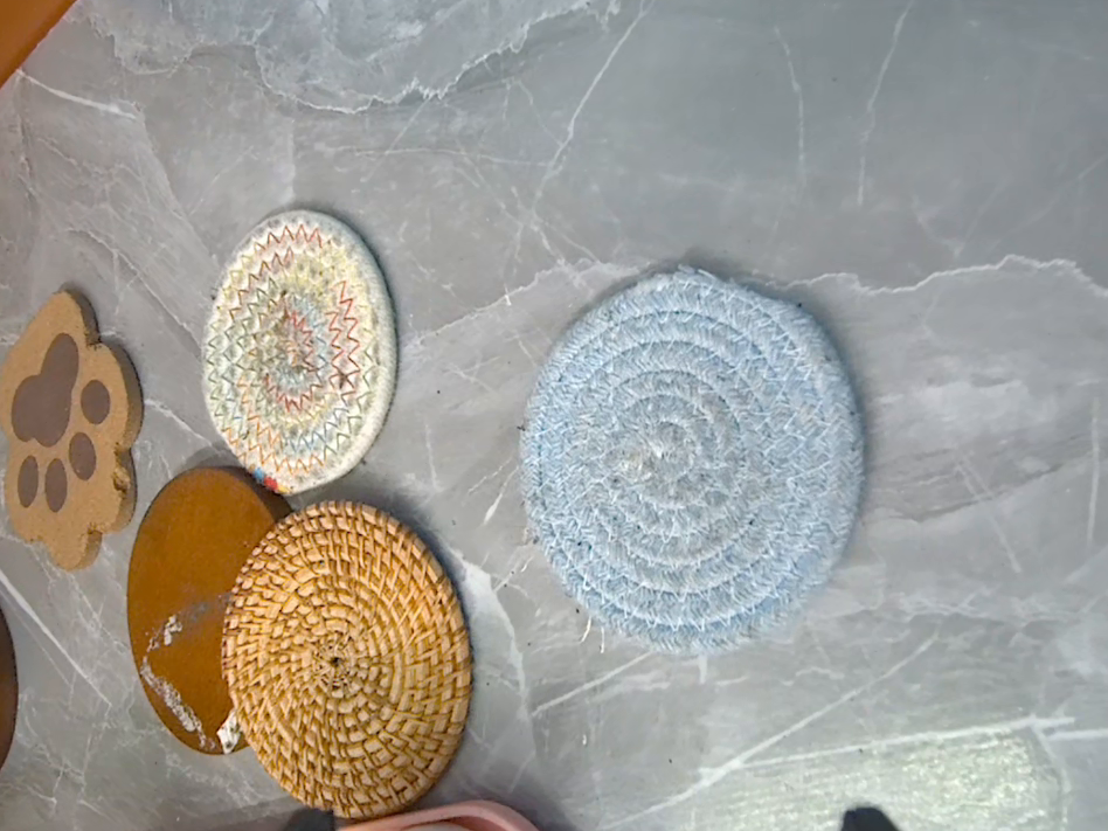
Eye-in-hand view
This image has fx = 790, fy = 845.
Looking at the picture, what's the actual width of the pale blue-grey woven round coaster at [692, 414] (mm)? A rough figure will do. Write numbers in words. Answer: one hundred five millimetres
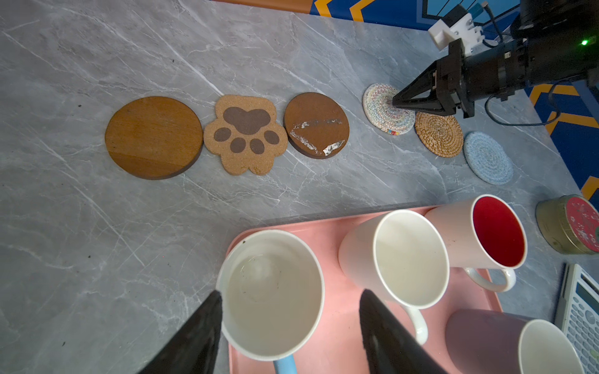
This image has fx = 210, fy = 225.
Looking at the picture, what's the actual width of the paw-shaped coaster at [246, 136] (mm)? A rough figure will do. Write numbers in words. Answer: one hundred sixteen millimetres
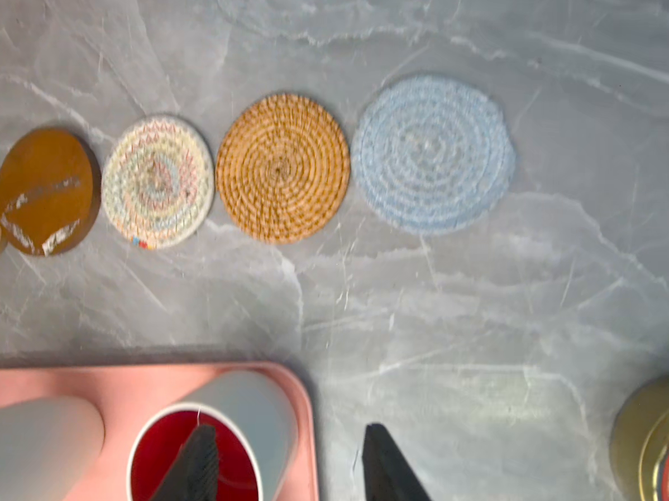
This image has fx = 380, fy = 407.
Looking at the picture, what's the actual width of the blue-grey coaster at [434, 150] (mm)? A rough figure will do. Write numbers in words. Answer: one hundred seven millimetres
